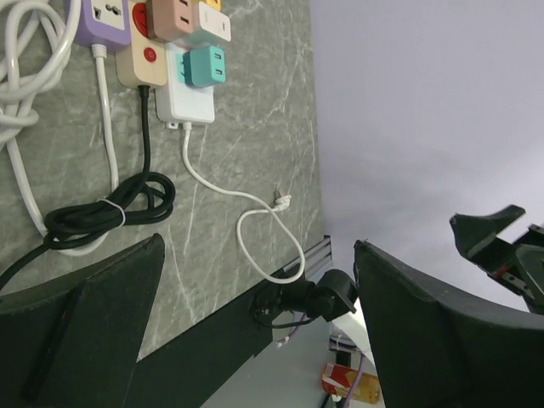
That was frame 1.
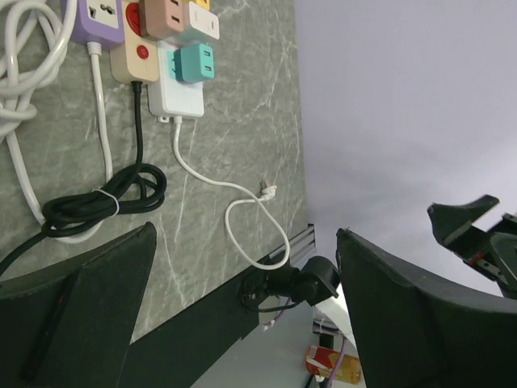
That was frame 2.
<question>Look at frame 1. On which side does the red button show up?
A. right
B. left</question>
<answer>B. left</answer>
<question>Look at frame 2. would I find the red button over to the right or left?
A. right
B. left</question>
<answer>B. left</answer>
